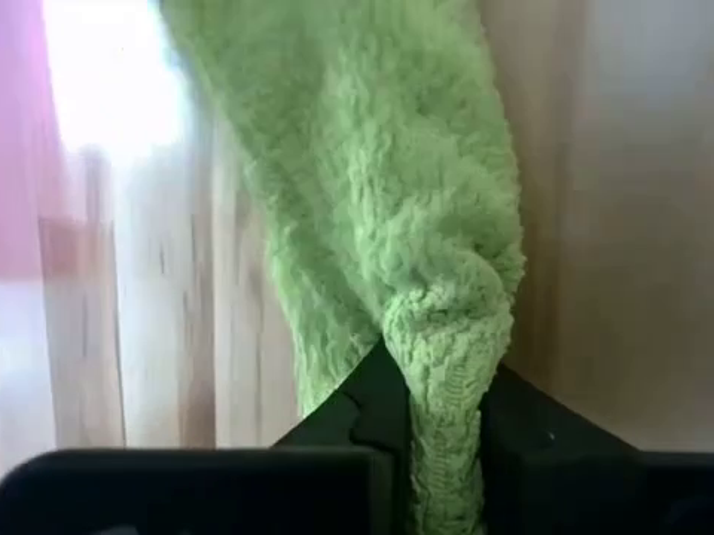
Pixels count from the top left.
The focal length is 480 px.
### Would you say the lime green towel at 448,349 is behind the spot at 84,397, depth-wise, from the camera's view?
no

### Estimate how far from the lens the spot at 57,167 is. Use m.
0.125 metres

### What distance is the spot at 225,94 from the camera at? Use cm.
9.6 centimetres

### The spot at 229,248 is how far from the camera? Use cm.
10.7 centimetres

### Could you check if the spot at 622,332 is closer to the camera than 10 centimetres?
yes

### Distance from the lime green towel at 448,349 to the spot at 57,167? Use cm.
10.9 centimetres

